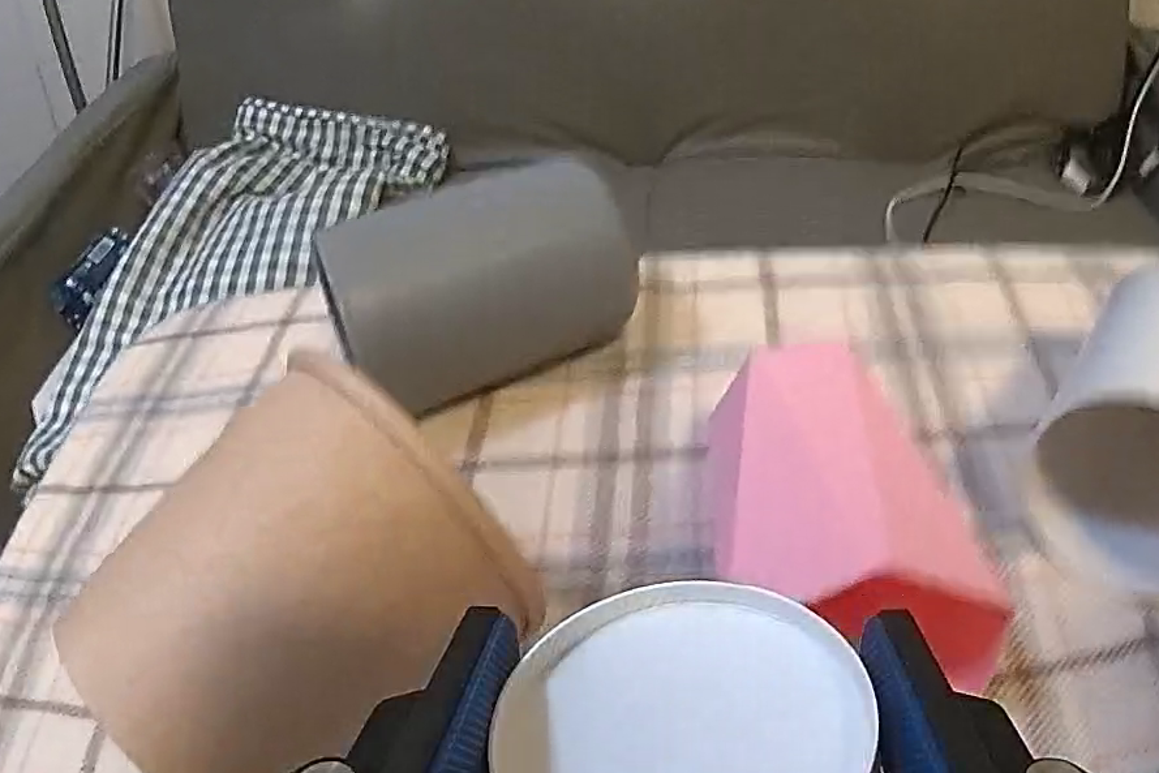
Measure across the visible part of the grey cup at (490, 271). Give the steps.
Actual size ≈ 7.2 cm
Edges: (454, 178), (530, 373)
Apparent size = √((530 - 454)² + (373 - 178)²) = 209 px
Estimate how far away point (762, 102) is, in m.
0.83
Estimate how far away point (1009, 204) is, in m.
0.78
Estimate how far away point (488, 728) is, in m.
0.10
